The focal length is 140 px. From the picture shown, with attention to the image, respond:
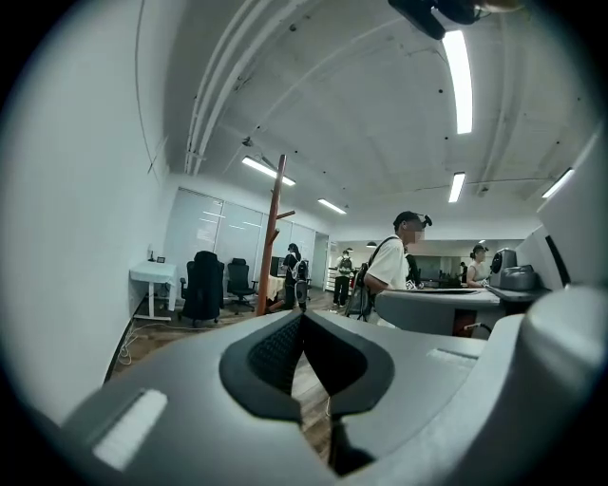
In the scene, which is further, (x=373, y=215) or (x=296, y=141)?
(x=373, y=215)

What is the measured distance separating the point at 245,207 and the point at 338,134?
2.58 metres

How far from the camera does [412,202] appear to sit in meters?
3.67

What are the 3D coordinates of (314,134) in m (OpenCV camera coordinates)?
(0.194, -2.056, 2.419)

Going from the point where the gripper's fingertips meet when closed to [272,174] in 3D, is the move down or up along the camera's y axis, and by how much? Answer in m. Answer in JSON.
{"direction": "up", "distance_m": 1.302}

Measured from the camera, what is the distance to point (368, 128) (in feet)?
6.75

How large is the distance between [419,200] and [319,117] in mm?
3629

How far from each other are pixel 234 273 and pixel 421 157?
4.73m

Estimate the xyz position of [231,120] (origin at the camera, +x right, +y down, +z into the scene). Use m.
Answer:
(-1.337, -2.182, 1.984)

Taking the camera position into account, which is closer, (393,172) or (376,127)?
(376,127)

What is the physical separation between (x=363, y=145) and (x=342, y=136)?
1.617 ft

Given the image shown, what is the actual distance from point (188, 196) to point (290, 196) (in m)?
2.69

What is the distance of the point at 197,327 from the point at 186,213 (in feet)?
6.95

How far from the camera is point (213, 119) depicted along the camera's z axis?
113.3 centimetres

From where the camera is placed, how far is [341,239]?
522.6 centimetres

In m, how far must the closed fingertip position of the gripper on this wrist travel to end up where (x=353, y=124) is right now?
2.96

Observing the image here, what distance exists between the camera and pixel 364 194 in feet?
14.73

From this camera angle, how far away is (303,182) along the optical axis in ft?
13.19

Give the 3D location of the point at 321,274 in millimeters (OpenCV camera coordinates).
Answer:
(632, 1335, 5334)

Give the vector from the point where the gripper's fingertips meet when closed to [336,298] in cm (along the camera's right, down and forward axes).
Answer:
(92.6, 167.7, 387.3)

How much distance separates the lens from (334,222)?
5550mm

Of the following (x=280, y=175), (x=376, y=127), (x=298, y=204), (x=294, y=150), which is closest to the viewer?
(x=280, y=175)

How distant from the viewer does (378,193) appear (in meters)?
4.22

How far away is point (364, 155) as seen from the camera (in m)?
2.77

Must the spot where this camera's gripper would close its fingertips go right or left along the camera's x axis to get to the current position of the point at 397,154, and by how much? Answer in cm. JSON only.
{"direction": "right", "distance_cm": 195.5}

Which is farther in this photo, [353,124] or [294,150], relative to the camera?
[294,150]

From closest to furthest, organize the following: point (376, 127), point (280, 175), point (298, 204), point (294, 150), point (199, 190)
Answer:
point (280, 175), point (376, 127), point (199, 190), point (294, 150), point (298, 204)
